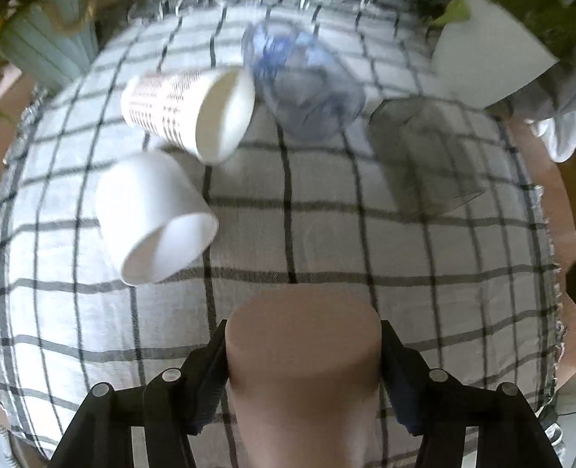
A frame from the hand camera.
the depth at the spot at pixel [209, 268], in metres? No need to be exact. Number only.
0.18
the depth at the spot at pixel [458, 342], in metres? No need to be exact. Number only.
0.18
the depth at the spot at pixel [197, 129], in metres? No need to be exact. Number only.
0.15
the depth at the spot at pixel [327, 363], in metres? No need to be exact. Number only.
0.07
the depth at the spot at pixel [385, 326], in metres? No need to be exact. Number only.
0.09
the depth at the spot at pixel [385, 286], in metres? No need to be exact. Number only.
0.18
